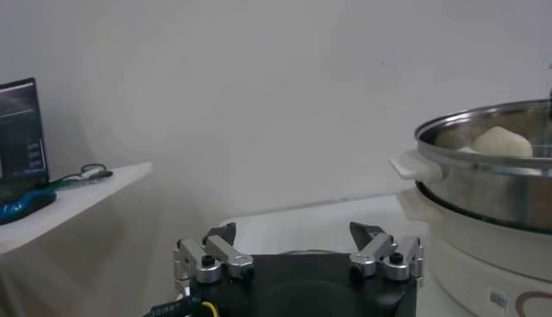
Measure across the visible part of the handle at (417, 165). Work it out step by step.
Actual span ≈ 6.8 cm
Edges: (389, 162), (441, 168)
Span in the image = √((441 - 389)² + (168 - 162)²) = 52 px
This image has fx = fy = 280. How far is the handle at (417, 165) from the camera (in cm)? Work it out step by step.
Depth = focal length · actual span / span in the image = 280 · 6.8 / 52 = 36.6 cm
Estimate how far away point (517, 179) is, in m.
0.256
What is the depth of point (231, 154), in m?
0.735
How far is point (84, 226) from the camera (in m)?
0.830
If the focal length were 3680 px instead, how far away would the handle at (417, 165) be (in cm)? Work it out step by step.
Depth = focal length · actual span / span in the image = 3680 · 6.8 / 52 = 481.2 cm
